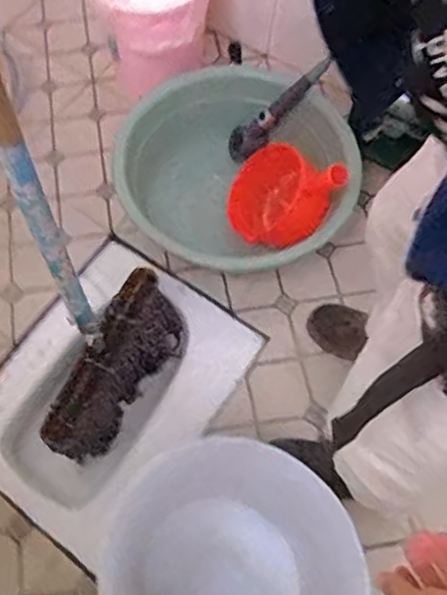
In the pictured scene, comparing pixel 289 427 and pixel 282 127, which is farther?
pixel 282 127

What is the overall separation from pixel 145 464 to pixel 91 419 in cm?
17.3

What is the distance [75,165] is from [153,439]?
62.5 centimetres

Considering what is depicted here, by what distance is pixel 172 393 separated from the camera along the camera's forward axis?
1.17 metres

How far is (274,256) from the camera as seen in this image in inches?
44.66

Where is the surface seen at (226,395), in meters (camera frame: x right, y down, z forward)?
(0.003, 0.172, 1.164)

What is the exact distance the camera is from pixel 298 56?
4.455 ft

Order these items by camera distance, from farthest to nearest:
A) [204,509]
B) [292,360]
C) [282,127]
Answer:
[282,127], [292,360], [204,509]

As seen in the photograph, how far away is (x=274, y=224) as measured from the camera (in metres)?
1.15

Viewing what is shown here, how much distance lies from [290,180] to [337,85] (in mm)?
316

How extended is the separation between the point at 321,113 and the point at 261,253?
1.349ft

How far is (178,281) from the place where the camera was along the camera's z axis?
124.3 centimetres

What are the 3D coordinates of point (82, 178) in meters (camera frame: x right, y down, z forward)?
(-0.312, -0.266, 1.364)

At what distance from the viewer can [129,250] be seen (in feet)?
4.18

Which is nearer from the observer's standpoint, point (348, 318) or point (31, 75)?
point (348, 318)

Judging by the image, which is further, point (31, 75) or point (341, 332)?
point (31, 75)

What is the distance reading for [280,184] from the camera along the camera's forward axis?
117.9 cm

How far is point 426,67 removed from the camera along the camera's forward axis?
31.3 cm

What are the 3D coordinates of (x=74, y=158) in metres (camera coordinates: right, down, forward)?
(-0.333, -0.312, 1.367)

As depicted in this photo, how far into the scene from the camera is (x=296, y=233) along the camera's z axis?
1139 mm

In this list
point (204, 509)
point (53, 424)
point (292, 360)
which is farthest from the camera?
point (292, 360)

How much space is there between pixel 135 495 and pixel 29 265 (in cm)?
48.0

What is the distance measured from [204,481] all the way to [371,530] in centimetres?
27.0
